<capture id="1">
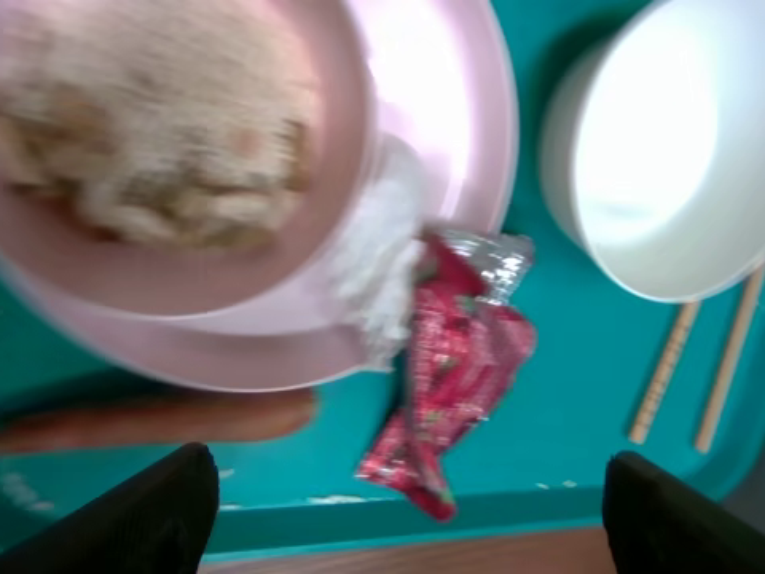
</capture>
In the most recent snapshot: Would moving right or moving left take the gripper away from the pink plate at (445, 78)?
left

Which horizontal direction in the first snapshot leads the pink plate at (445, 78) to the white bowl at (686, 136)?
right

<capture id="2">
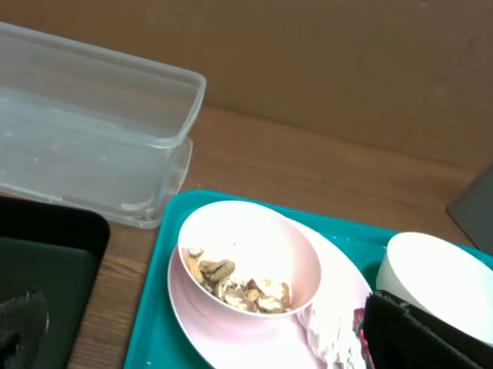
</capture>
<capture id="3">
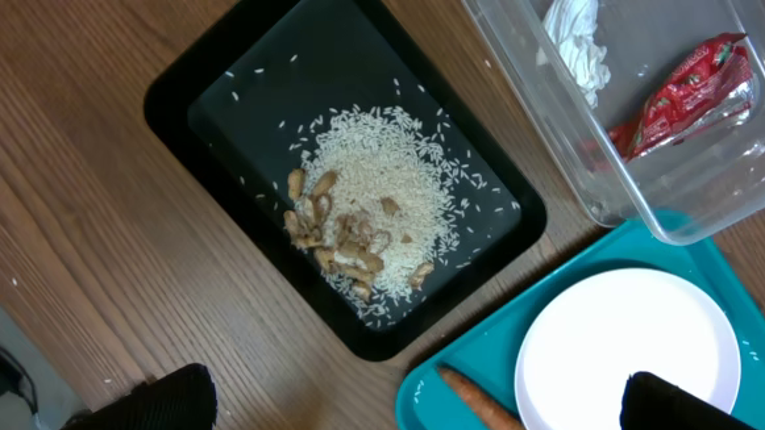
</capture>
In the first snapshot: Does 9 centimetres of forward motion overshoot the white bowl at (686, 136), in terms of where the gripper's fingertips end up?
no

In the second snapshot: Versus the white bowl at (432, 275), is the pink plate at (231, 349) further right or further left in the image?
left

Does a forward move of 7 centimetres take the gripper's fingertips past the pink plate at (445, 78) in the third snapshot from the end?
no

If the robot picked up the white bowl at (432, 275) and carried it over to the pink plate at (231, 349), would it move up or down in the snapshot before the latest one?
down

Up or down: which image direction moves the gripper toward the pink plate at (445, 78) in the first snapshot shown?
up

